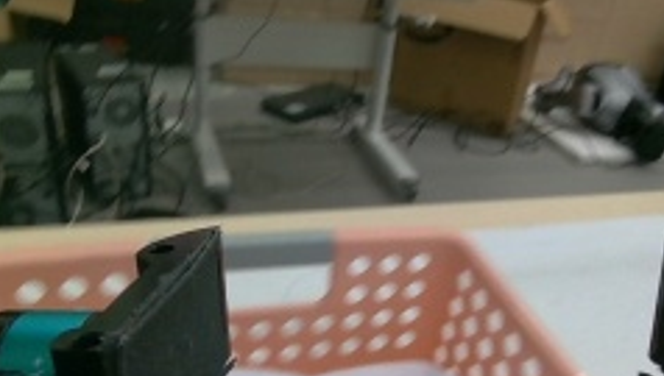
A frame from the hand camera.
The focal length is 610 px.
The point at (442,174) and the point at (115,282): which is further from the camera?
point at (442,174)
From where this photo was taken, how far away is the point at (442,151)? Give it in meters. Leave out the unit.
2.26
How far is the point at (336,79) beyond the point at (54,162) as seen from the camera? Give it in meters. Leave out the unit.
1.09
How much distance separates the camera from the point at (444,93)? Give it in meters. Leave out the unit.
2.49
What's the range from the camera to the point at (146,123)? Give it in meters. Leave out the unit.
1.62
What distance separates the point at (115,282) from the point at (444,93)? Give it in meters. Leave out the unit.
2.34
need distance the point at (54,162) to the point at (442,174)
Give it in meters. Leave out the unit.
1.19
